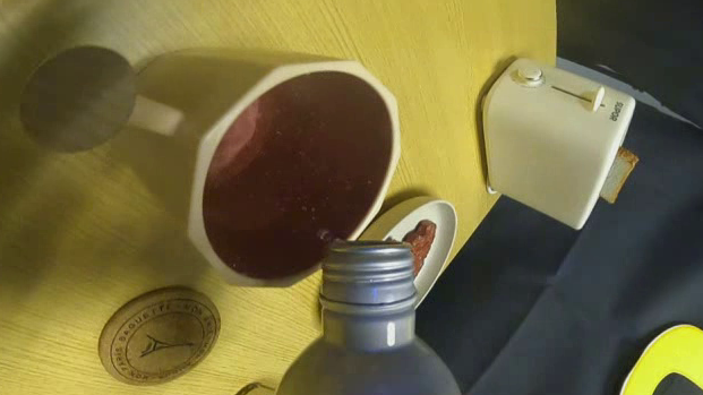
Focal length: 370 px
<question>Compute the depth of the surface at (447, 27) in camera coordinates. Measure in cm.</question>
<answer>29.0 centimeters.</answer>
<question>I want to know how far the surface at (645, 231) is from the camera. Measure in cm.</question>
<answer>Around 53.6 centimeters.</answer>
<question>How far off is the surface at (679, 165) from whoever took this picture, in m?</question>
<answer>The depth is 0.565 meters.</answer>
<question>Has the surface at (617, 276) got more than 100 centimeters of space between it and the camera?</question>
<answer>no</answer>
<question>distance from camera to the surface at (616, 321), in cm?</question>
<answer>It's roughly 48.3 centimeters from the lens.</answer>
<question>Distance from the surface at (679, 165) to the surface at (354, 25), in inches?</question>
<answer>Roughly 30.2 inches.</answer>
